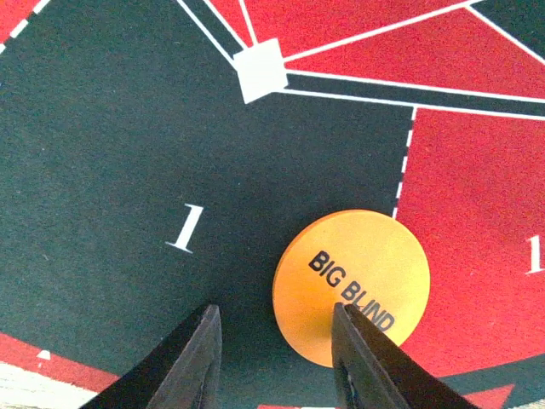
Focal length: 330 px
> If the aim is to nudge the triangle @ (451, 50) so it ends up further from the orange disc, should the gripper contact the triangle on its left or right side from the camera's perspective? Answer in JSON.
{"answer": "left"}
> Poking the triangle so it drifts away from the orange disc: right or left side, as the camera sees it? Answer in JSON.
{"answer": "left"}
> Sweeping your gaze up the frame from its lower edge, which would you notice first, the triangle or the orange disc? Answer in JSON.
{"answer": "the orange disc"}
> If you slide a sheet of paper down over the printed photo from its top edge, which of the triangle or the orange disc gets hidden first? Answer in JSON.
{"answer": "the triangle"}
